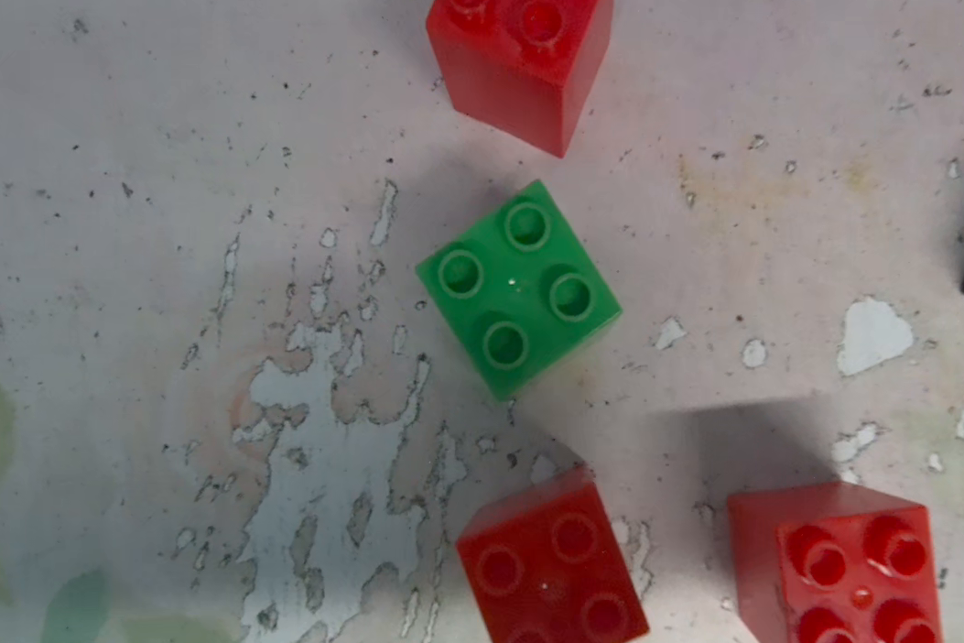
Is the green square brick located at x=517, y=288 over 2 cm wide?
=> Yes
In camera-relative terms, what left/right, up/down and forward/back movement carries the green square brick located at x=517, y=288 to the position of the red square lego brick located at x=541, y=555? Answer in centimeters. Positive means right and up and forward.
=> 0.5, -5.1, 0.0
